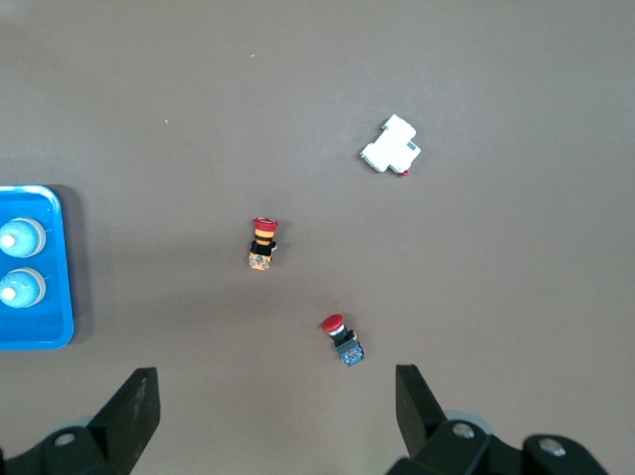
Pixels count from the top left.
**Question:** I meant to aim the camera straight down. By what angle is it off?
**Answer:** 9°.

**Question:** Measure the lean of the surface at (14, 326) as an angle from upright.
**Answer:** 81°.

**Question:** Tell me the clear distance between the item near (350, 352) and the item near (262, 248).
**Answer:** 12.6 cm.

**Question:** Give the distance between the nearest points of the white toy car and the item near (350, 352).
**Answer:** 23.2 cm.

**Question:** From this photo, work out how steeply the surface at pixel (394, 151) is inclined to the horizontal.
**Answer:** 2°.

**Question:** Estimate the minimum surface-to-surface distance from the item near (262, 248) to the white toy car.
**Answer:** 16.0 cm.

